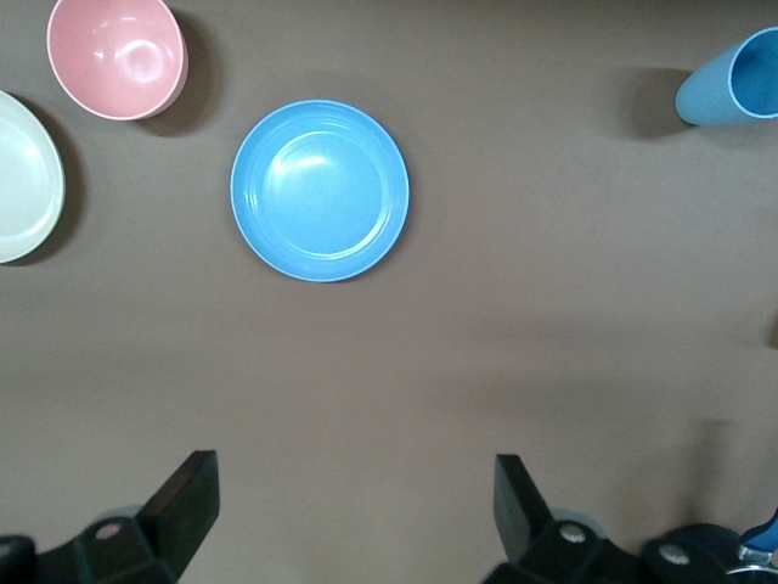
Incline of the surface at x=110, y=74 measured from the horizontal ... 21 degrees
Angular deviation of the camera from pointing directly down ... 10 degrees
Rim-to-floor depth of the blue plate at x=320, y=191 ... 0.013 meters
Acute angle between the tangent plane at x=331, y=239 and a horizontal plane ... 1 degree
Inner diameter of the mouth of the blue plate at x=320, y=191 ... 0.185 meters
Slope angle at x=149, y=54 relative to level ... 6 degrees
